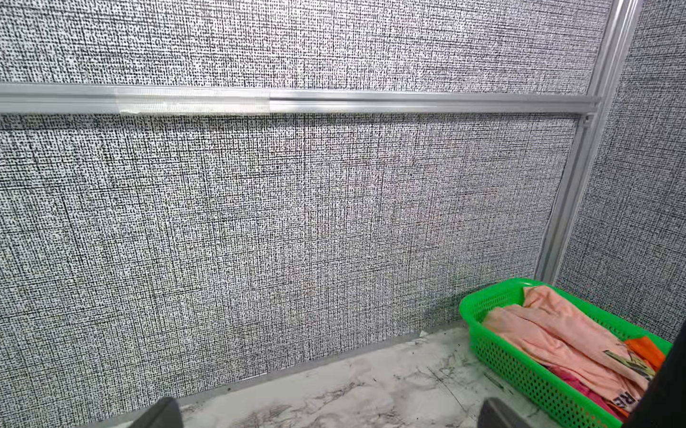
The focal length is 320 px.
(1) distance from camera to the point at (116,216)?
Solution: 0.440 metres.
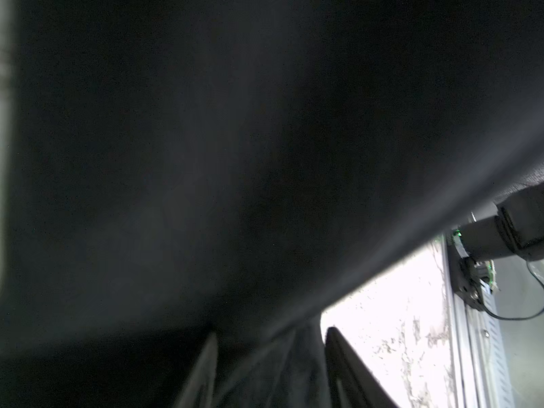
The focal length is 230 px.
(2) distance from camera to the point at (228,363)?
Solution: 0.100 metres.
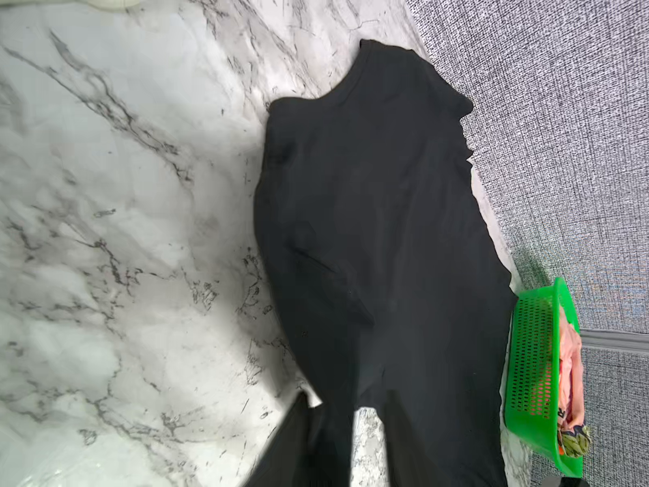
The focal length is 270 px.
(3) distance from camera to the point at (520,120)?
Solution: 0.502 metres.
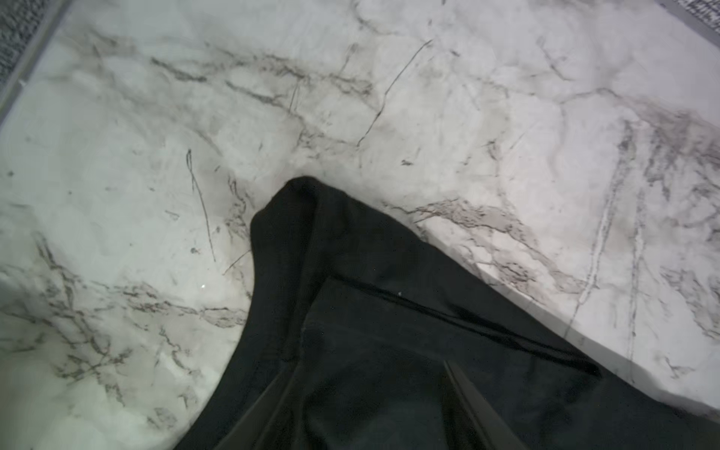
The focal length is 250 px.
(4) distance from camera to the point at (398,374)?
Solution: 0.150 metres.
